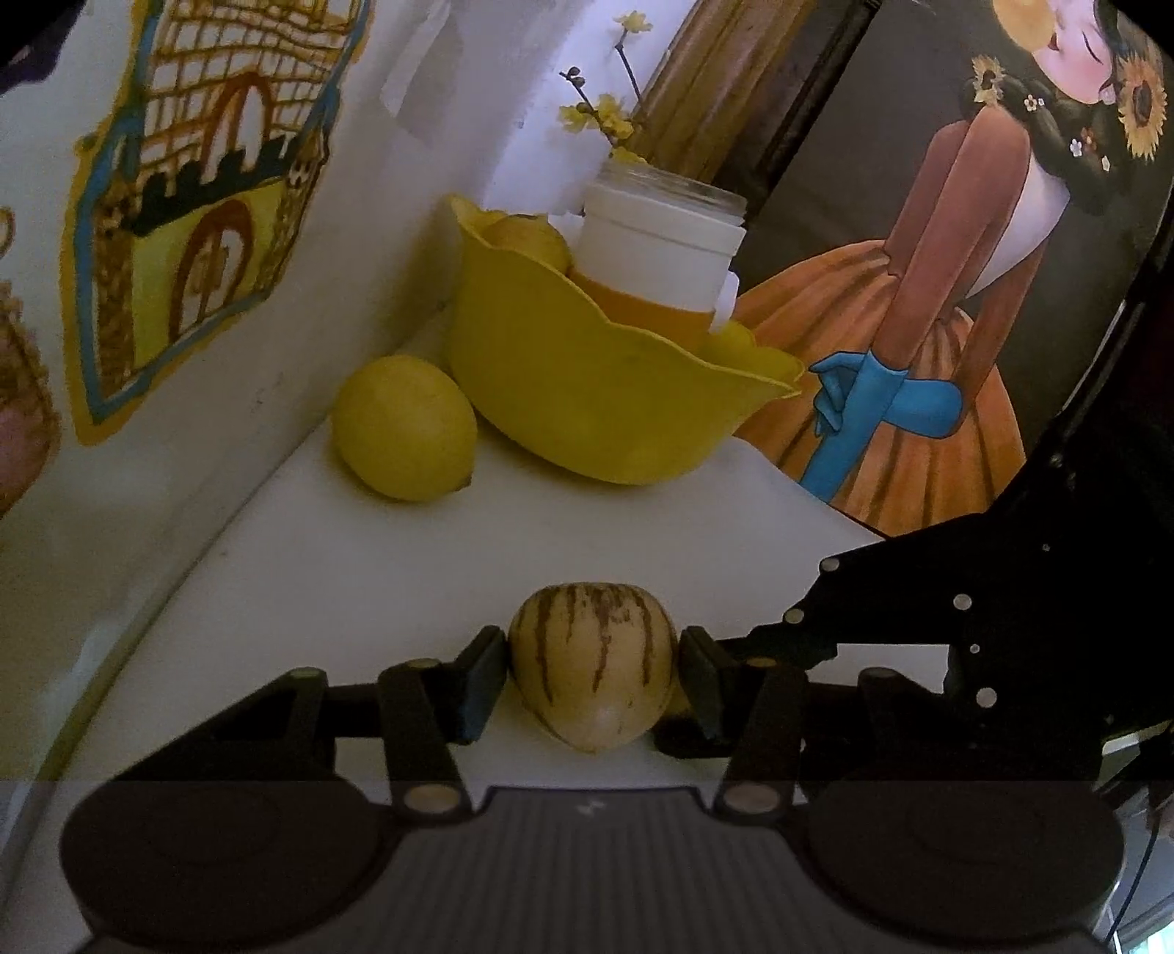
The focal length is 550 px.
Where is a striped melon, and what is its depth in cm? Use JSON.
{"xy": [593, 650], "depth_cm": 14.1}
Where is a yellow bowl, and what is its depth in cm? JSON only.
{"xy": [617, 405], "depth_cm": 23.4}
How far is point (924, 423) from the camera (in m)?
0.655
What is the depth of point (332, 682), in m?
0.137
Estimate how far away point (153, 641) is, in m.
0.111
